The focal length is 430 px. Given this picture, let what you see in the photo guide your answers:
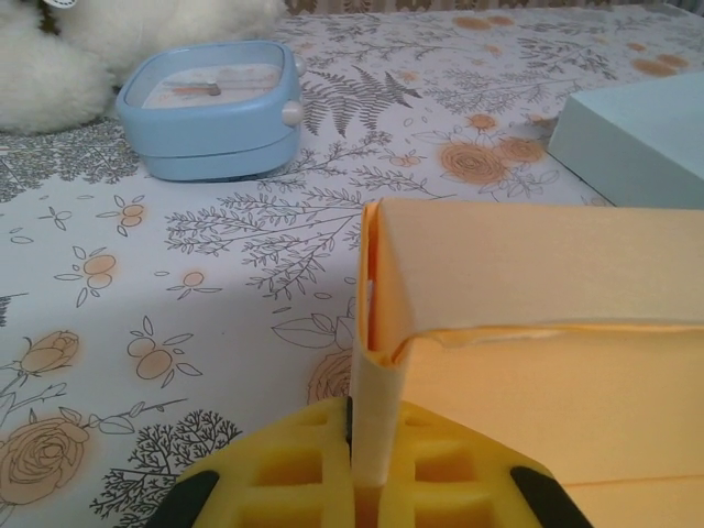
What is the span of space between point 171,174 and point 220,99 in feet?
0.159

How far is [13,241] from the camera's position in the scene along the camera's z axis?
0.194 m

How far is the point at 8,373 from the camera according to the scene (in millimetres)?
152

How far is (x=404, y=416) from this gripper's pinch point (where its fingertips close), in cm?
1.6

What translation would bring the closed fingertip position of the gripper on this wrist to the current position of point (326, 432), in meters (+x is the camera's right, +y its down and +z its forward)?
(-0.007, -0.005, -0.019)

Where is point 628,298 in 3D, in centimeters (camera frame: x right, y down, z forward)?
(4.1, 0.5, 6.4)

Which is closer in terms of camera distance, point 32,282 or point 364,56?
point 32,282

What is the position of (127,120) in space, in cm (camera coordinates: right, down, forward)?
(-11.0, -6.9, 20.4)

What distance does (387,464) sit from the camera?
64 mm

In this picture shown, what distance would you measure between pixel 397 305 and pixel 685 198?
222 millimetres

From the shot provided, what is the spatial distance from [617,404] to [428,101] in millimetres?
267

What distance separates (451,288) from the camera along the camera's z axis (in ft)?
0.207

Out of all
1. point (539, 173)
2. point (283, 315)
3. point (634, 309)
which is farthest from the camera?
point (539, 173)

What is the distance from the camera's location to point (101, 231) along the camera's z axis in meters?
0.203

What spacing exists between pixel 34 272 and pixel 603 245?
0.213m

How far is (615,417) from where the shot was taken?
4.31 inches

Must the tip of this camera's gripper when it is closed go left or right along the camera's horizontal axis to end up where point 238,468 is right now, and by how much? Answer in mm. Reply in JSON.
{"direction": "left", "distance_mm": 19}

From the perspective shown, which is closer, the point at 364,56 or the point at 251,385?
the point at 251,385

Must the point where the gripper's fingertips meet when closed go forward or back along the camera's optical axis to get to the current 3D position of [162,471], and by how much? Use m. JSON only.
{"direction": "forward", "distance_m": 0.042}

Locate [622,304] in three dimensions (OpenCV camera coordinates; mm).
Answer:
(39, 6, 62)

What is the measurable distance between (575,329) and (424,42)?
41.0 cm

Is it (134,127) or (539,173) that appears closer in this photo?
(134,127)

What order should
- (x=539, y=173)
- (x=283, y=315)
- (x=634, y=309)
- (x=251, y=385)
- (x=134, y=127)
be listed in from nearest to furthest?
(x=634, y=309)
(x=251, y=385)
(x=283, y=315)
(x=134, y=127)
(x=539, y=173)

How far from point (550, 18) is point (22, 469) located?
599 mm

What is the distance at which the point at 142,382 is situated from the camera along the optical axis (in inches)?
6.09

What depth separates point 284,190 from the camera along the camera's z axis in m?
0.235

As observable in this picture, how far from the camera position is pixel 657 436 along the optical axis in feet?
0.374
